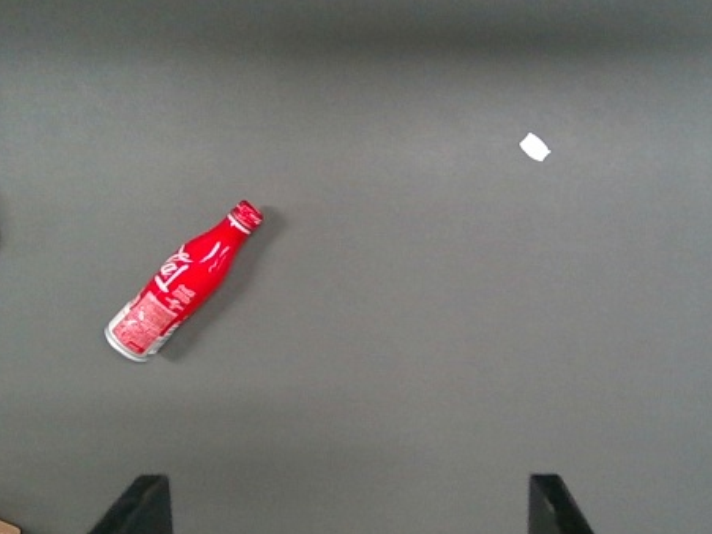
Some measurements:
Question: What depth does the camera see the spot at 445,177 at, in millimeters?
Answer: The spot at 445,177 sits about 578 millimeters away.

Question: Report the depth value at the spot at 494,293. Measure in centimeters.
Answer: It's about 58.6 centimeters away.

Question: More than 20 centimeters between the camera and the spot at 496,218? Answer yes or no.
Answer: Yes

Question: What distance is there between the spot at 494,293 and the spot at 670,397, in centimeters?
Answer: Around 19.9 centimeters, point to point.

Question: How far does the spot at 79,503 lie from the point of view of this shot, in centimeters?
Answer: I'd say 63.0 centimeters.

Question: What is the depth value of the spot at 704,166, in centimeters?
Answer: 56.5 centimeters from the camera.

